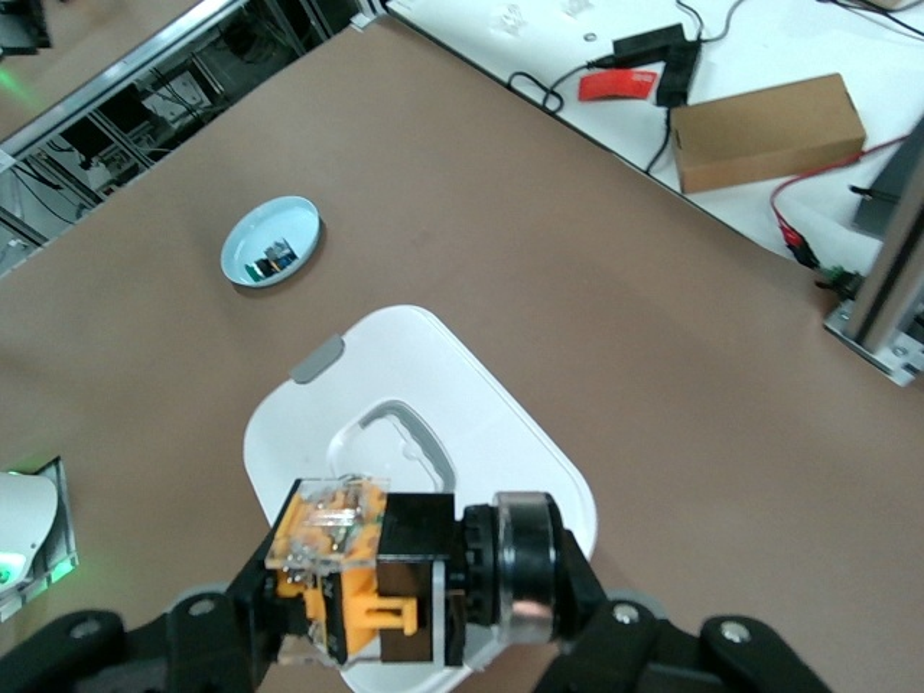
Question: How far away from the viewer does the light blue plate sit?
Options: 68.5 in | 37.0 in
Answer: 37.0 in

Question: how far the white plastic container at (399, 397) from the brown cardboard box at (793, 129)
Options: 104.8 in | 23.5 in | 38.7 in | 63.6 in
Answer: 23.5 in

